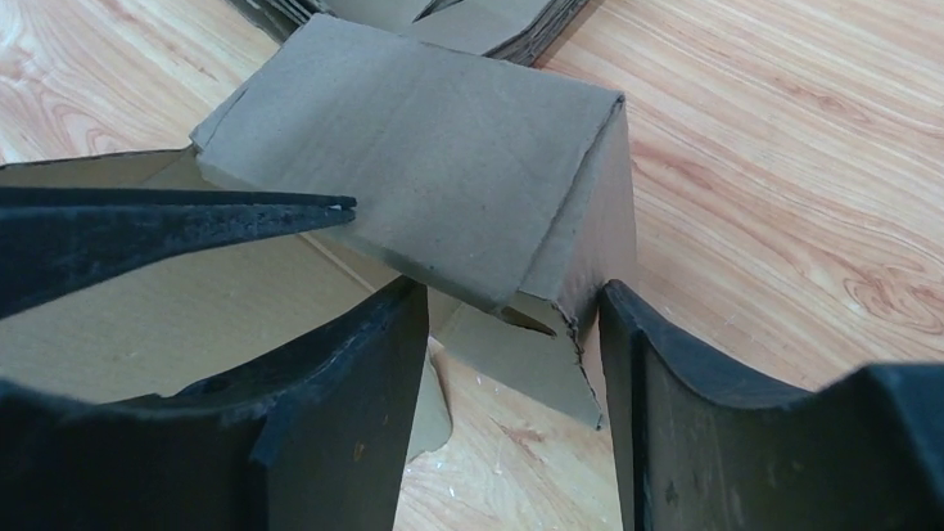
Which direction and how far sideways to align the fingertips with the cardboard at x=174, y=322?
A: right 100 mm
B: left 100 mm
B
